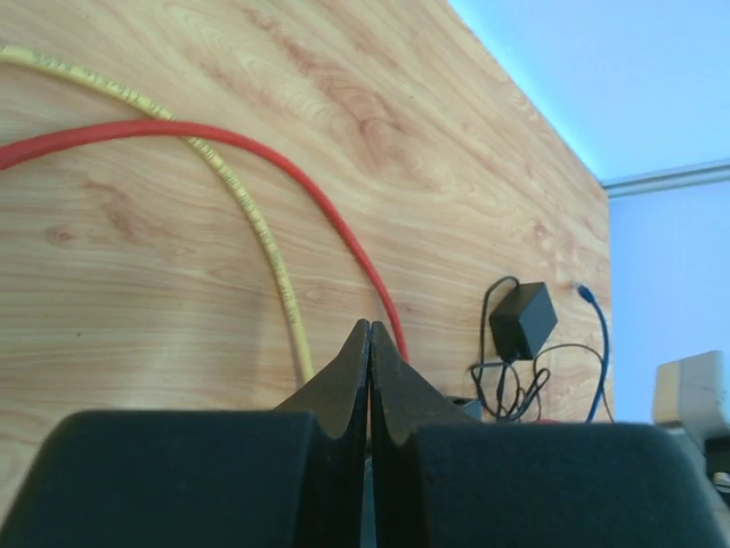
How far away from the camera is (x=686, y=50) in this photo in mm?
436

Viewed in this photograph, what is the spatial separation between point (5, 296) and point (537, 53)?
48.1 centimetres

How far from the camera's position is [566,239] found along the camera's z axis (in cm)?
59.2

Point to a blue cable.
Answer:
[606, 343]

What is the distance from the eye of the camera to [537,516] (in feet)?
0.10

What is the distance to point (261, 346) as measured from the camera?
20.6 centimetres

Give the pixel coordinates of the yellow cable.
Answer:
(268, 246)

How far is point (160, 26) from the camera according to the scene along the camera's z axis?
0.18 m

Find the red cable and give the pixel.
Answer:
[285, 166]

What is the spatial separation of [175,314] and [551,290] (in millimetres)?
462

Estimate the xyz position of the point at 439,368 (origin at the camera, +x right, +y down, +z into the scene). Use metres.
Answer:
(0.049, 0.066, 0.324)

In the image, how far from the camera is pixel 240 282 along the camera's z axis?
0.20 m

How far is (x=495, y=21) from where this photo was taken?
1.325 feet

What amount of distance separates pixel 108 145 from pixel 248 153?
6.1cm

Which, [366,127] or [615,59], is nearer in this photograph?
[366,127]

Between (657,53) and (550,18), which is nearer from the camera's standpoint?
(550,18)

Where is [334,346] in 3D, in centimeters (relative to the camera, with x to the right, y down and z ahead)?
(-2.1, 3.8, 24.2)

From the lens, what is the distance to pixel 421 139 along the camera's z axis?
0.33m

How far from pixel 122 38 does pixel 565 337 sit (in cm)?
54.7

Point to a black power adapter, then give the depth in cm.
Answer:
(522, 320), 37.4 cm
